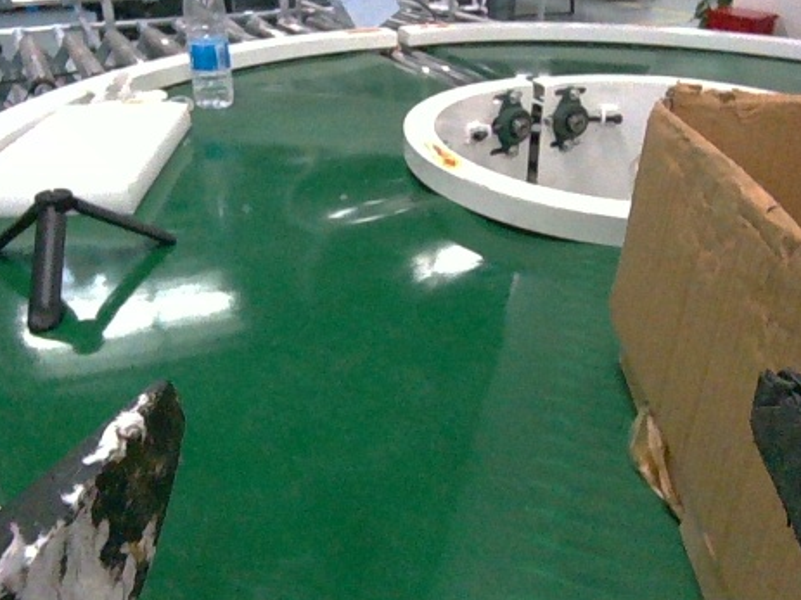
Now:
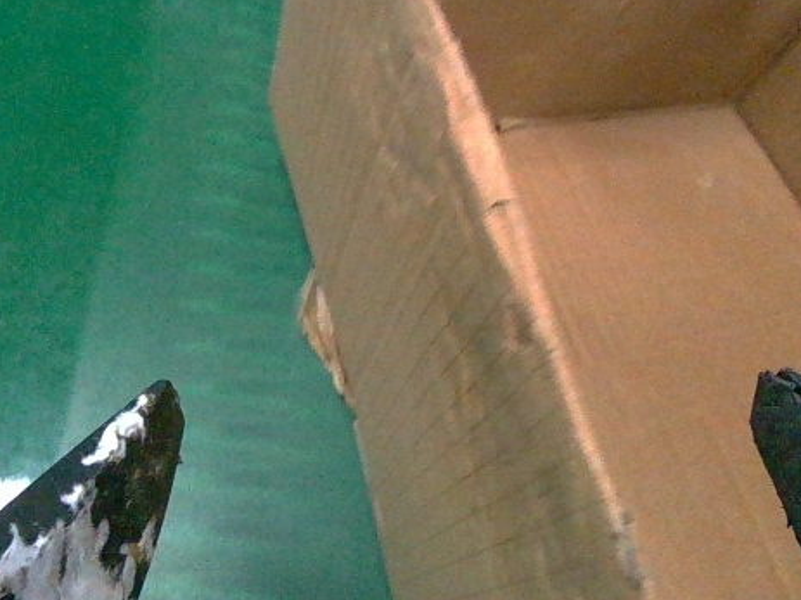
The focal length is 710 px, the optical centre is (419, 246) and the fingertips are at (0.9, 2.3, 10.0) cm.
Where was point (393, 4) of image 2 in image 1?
[705, 169]
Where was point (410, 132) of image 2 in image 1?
[718, 223]
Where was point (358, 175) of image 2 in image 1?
[685, 283]
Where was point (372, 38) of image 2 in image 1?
[692, 197]
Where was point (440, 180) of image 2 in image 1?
[738, 225]
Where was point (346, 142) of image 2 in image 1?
[676, 270]
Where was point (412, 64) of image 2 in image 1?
[718, 188]
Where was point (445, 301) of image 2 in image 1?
[751, 295]
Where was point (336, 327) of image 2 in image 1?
[664, 432]
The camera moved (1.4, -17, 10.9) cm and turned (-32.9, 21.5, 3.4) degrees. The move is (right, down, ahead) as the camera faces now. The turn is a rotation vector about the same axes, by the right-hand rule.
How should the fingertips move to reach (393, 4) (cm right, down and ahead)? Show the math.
In image 1: (705, 169)
Lens distortion: small
Corrected for the turn = (705, 169) rotated by (32.9, -21.5, -3.4) degrees = (434, -318)
Parallax in y = -318 − 4 = -322 px
Pixels from centre = -318 − 246 = -564 px
Depth = (focal length × move down − pixels from centre × move ahead) ÷ parallax = (710 × (-17) − (-564) × 10.9) ÷ (-322) = (-12070 − (-6147.6)) ÷ (-322) = -5922.4 ÷ (-322) = 18.4 cm
Right of the camera = (x − centre x) × depth ÷ focal length = (393 − 419) × 18.4 ÷ 710 = -0.7 cm
Down from the camera = (y − centre y) × depth ÷ focal length = (4 − 246) × 18.4 ÷ 710 = -6.3 cm
From the fingertips = (right, down, depth) − fingertips = (-0.7, -6.3, 18.4) − (0.9, 2.3, 10.0) = (-1.6, -8.6, 8.4) cm
Between the fingers? no
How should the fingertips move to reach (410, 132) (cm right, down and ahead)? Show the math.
In image 1: (718, 223)
Lens distortion: small
Corrected for the turn = (718, 223) rotated by (32.9, -21.5, -3.4) degrees = (443, -240)
Parallax in y = -240 − 132 = -372 px
Pixels from centre = -240 − 246 = -486 px
Depth = (focal length × move down − pixels from centre × move ahead) ÷ parallax = (710 × (-17) − (-486) × 10.9) ÷ (-372) = (-12070 − (-5297.4)) ÷ (-372) = -6772.6 ÷ (-372) = 18.2 cm
Right of the camera = (x − centre x) × depth ÷ focal length = (410 − 419) × 18.2 ÷ 710 = -0.2 cm
Down from the camera = (y − centre y) × depth ÷ focal length = (132 − 246) × 18.2 ÷ 710 = -2.9 cm
From the fingertips = (right, down, depth) − fingertips = (-0.2, -2.9, 18.2) − (0.9, 2.3, 10.0) = (-1.1, -5.2, 8.2) cm
Between the fingers? no
